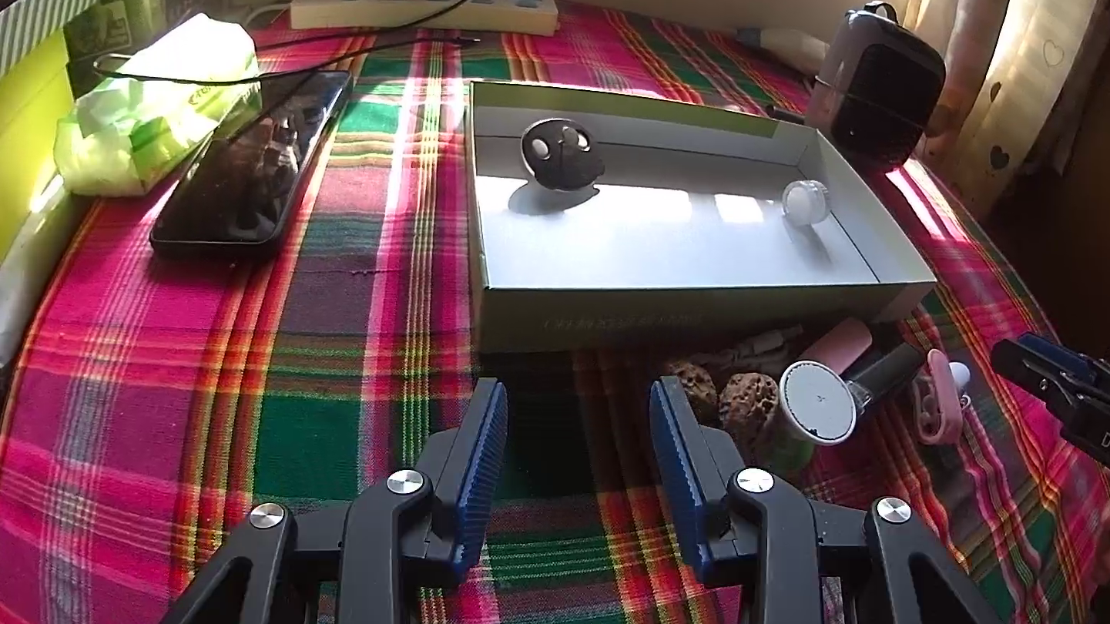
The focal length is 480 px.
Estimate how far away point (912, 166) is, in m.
0.434
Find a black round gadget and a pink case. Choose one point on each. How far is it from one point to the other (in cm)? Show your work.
Black round gadget: pixel (561, 155), depth ≈ 23.4 cm
Pink case: pixel (840, 347), depth ≈ 17.8 cm
Gap in the image plane ≈ 15.0 cm
Depth gap = 23.4 - 17.8 = 5.6 cm
Total distance = √(gap in the image plane² + depth gap²) = √(15.0² + 5.6²) = 16.0 cm
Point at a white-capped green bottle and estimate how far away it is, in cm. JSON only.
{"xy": [819, 403], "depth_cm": 14.5}
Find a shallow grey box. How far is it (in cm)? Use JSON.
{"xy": [686, 320], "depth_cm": 17.3}
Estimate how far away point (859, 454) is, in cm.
16.8
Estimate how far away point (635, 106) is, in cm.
26.5
